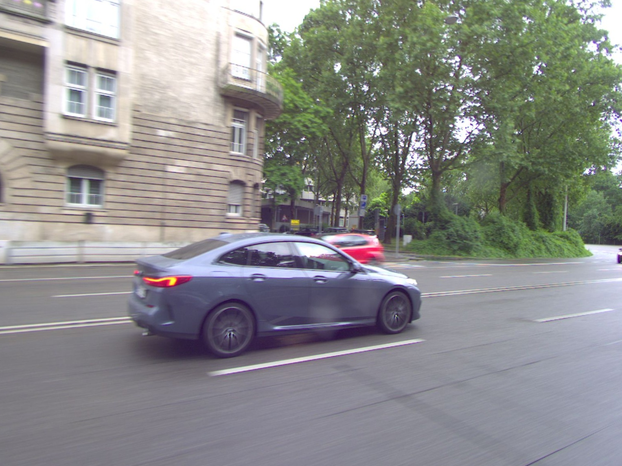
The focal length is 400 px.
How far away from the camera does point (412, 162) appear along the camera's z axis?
46871mm

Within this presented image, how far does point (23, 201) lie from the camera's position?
15136 mm

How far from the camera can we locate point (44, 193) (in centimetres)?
1553

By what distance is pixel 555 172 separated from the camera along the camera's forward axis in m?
38.9

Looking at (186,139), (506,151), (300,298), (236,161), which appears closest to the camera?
(300,298)

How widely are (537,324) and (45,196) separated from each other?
671 inches

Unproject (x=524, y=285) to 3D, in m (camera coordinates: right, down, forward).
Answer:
(6.20, 1.47, 11.97)

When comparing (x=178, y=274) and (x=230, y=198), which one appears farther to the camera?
(x=230, y=198)

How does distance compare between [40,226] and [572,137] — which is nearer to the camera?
[40,226]

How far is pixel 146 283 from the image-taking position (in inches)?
164

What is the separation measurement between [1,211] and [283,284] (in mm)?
15053

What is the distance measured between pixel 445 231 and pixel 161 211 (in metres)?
21.6

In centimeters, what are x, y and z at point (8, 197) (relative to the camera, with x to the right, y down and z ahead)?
(-1162, -131, 1485)

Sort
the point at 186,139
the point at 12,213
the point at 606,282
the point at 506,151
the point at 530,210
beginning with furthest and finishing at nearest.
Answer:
the point at 530,210, the point at 506,151, the point at 186,139, the point at 12,213, the point at 606,282

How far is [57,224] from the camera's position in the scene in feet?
51.9

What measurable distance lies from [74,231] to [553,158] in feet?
115

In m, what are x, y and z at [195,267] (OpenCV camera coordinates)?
(-1.39, 0.40, 4.72)

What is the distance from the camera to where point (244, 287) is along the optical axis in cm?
476

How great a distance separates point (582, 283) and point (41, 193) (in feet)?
63.9

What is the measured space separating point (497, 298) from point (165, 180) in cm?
1445

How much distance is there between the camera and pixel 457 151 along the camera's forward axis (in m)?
30.6

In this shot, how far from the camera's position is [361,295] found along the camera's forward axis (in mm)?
5738
